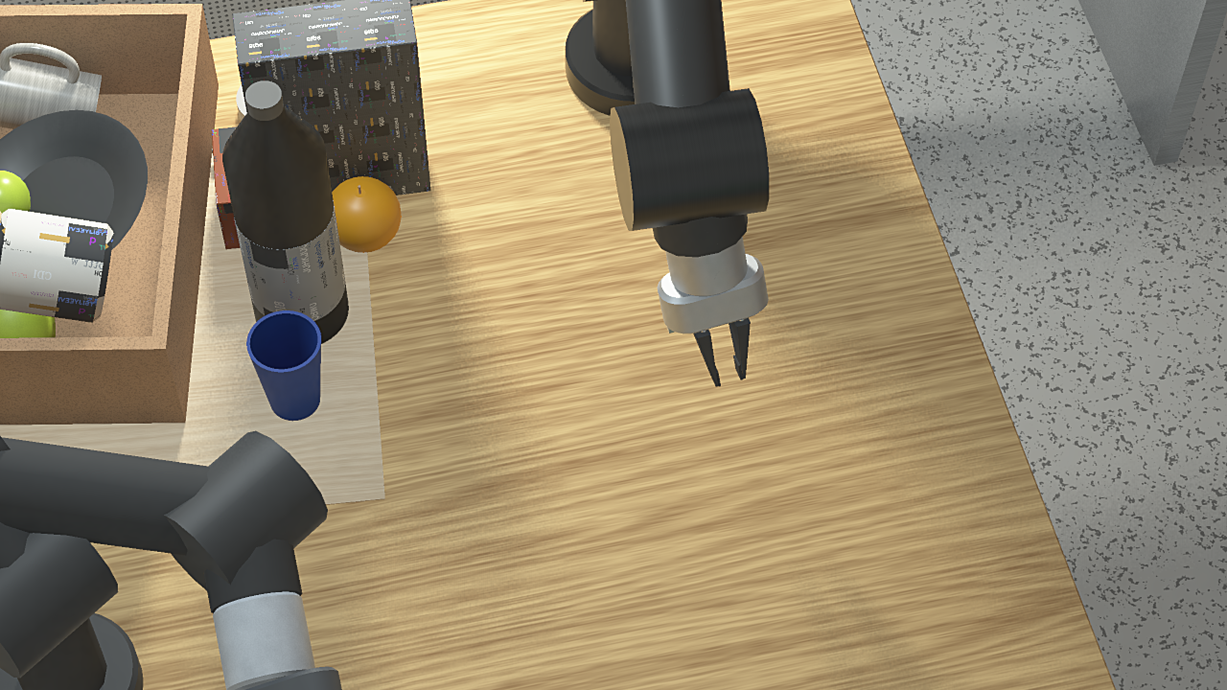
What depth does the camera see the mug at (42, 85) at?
2.24m
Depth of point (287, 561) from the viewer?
1.81m
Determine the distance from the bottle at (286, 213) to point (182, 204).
0.16m
